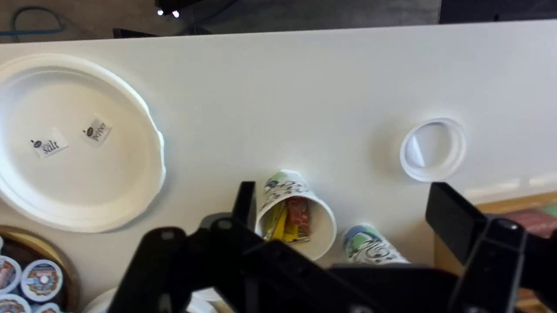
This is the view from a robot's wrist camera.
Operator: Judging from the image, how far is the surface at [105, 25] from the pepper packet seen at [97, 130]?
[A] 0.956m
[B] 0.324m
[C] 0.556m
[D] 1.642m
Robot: [A] 0.956m
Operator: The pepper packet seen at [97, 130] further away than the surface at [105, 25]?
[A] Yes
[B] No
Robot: [B] No
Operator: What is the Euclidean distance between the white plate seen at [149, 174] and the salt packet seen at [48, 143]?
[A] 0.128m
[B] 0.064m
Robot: [A] 0.128m
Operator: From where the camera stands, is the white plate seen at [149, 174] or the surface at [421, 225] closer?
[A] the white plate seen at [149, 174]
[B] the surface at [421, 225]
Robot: [A] the white plate seen at [149, 174]
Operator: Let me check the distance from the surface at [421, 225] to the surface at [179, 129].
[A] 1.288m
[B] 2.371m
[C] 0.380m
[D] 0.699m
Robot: [C] 0.380m
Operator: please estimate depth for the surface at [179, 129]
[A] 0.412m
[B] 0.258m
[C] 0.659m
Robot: [A] 0.412m
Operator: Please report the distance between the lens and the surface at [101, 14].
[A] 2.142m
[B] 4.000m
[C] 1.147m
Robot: [C] 1.147m
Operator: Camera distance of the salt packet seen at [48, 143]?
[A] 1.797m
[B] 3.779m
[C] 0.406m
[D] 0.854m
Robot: [C] 0.406m
